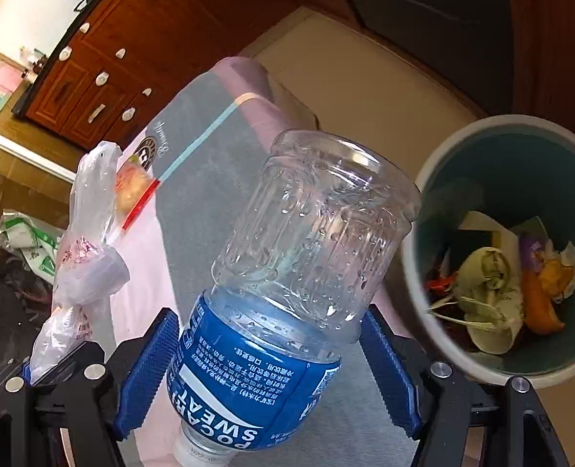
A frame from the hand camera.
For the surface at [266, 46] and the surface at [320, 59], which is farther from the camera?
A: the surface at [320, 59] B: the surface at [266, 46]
B: the surface at [266, 46]
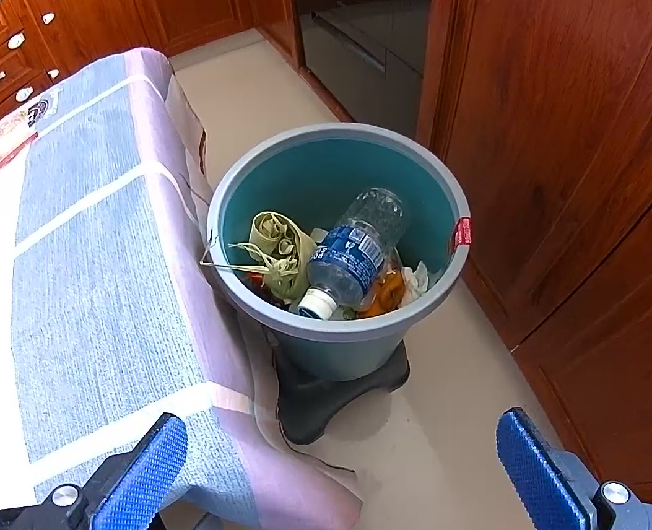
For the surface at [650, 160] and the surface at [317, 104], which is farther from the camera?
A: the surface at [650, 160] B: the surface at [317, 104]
B: the surface at [317, 104]
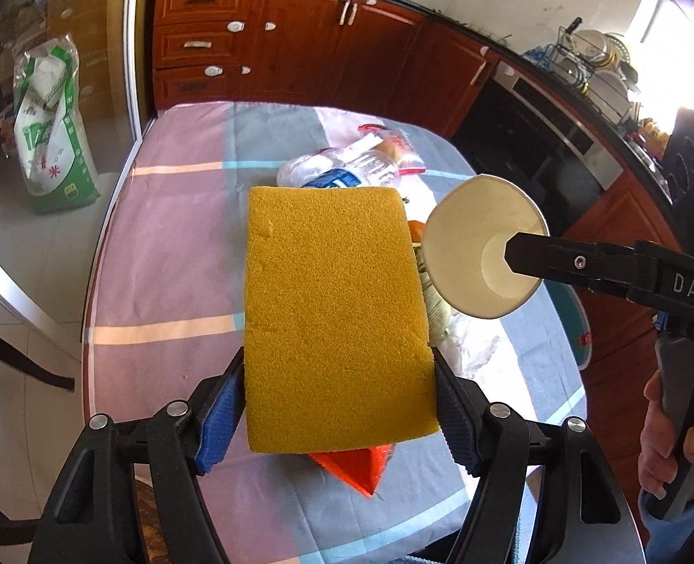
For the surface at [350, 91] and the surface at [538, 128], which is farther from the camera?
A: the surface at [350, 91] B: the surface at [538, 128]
A: the surface at [350, 91]
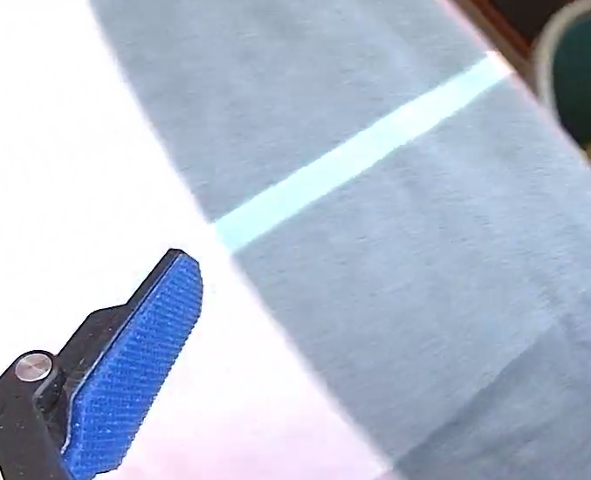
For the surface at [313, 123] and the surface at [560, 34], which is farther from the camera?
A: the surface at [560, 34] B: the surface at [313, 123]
A: the surface at [560, 34]
